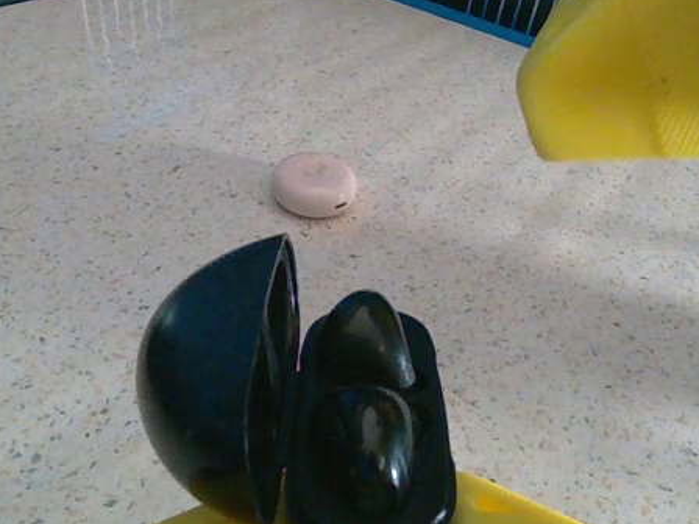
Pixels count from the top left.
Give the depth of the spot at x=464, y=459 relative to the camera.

243 millimetres

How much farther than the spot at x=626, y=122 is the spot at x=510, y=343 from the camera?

201 millimetres

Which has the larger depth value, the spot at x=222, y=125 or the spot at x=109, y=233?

The spot at x=222, y=125

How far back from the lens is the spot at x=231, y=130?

420 millimetres

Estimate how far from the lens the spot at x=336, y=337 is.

86 millimetres

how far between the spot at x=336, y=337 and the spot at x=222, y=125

363 millimetres

